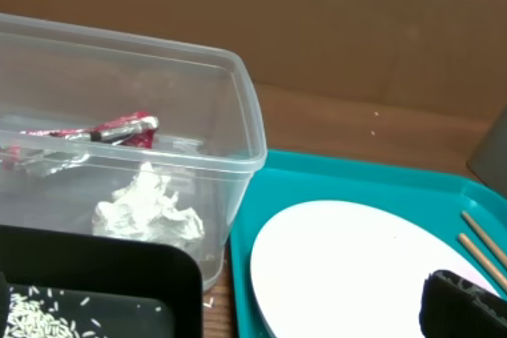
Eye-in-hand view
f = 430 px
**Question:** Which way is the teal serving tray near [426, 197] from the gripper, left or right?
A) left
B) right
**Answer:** B) right

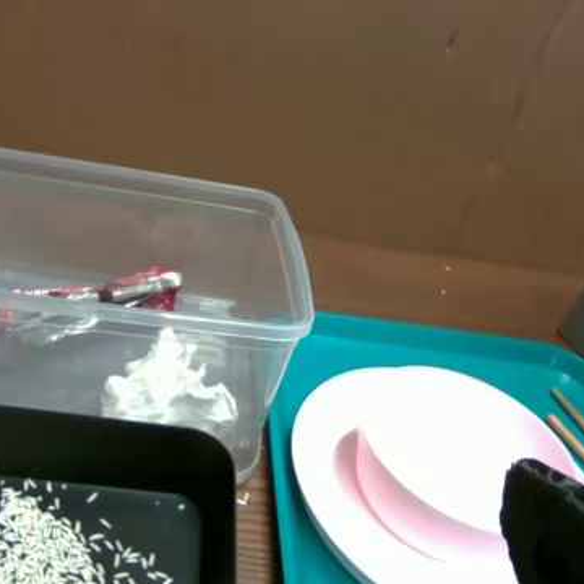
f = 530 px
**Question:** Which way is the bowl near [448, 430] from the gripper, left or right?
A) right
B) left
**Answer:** A) right

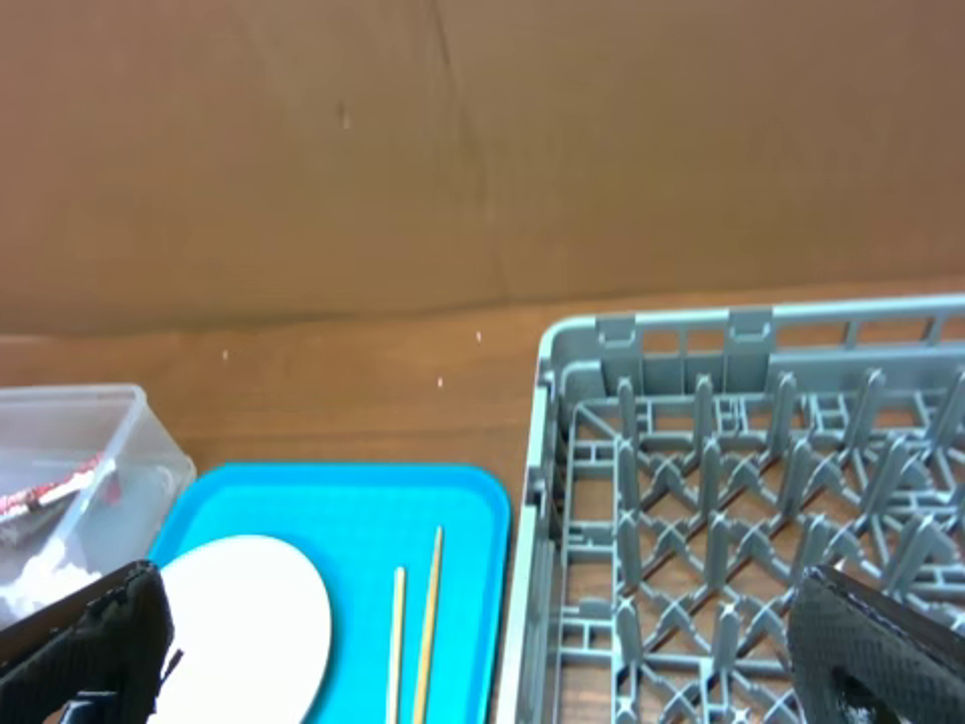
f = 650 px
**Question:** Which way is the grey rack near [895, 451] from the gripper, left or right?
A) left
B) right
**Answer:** B) right

